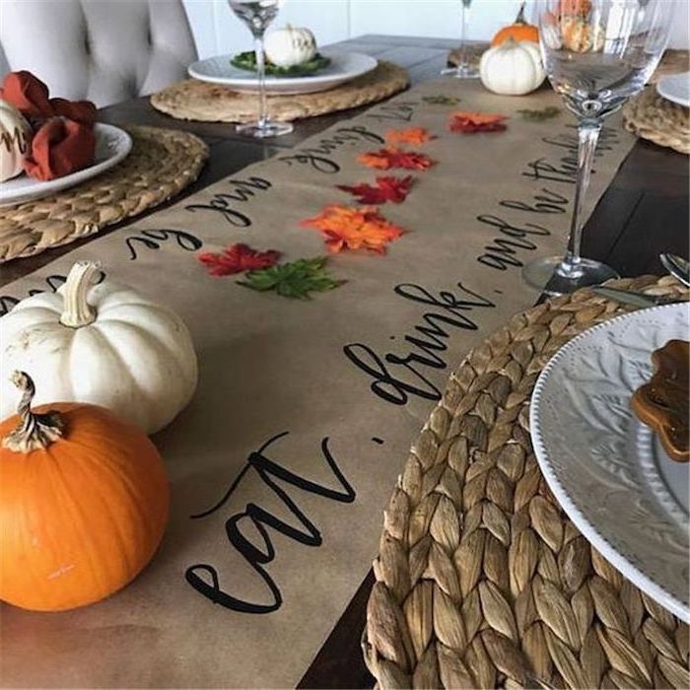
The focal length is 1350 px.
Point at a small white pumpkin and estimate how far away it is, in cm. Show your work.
Pixel: (513, 68)
Endpoints: (479, 72), (541, 64)
Span in the image = sqrt((541 - 479)^2 + (72 - 64)^2) = 63 px
Physical span ≈ 9.1 cm
Depth = focal length * physical span / span in the image = 1350 * 9.1 / 63 = 195.0 cm
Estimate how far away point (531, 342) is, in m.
1.251
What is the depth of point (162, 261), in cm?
143.0
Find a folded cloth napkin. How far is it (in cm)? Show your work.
Pixel: (60, 149)
Endpoints: (25, 171), (93, 129)
Span in the image = sqrt((93 - 25)^2 + (171 - 129)^2) = 80 px
Physical span ≈ 8.9 cm
Depth = focal length * physical span / span in the image = 1350 * 8.9 / 80 = 150.2 cm
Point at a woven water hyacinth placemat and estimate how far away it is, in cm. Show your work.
Pixel: (279, 106)
Endpoints: (155, 106), (405, 87)
Span in the image = sqrt((405 - 155)^2 + (106 - 87)^2) = 251 px
Physical span ≈ 35.8 cm
Depth = focal length * physical span / span in the image = 1350 * 35.8 / 251 = 192.5 cm
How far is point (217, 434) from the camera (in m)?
1.194
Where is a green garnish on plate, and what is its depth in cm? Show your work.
Pixel: (281, 71)
Endpoints: (230, 62), (327, 66)
Span in the image = sqrt((327 - 230)^2 + (66 - 62)^2) = 97 px
Physical span ≈ 14.4 cm
Depth = focal length * physical span / span in the image = 1350 * 14.4 / 97 = 200.4 cm
